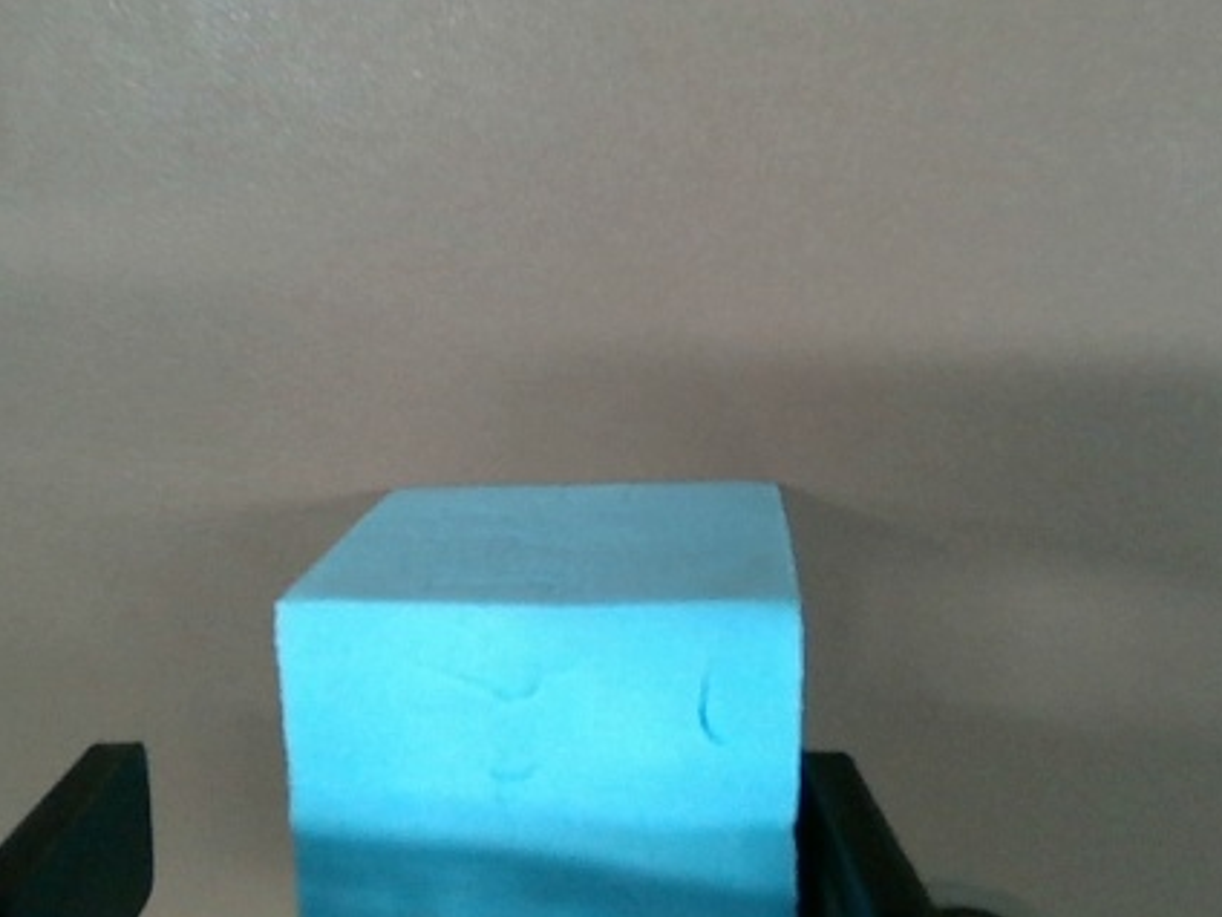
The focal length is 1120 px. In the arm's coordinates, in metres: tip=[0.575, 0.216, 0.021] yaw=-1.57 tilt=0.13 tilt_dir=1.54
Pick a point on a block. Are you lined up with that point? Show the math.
Block: at (543, 681)
Where the gripper would land: (481, 776)
Offset right in the picture: about 0.014 m
Offset up in the picture: about 0.029 m
Picture right, in the arm's axes = (cos(yaw), sin(yaw)) = (cos(-1.57), sin(-1.57)) = (0.001, -1.000)
Picture up, in the arm's axes = (-sin(yaw), cos(yaw)) = (1.000, 0.001)
Move = offset right * picture right + offset up * picture up = 0.014 * (0.001, -1.000) + 0.029 * (1.000, 0.001) = (0.029, -0.014) m
Target = tip + move = (0.575, 0.216) + (0.029, -0.014) = (0.604, 0.202) m
Distance to move = sqrt(0.029^2 + (-0.014)^2) = 0.032 m
Lined up (within 0.02 m)? 0.032 >= 0.02, so no
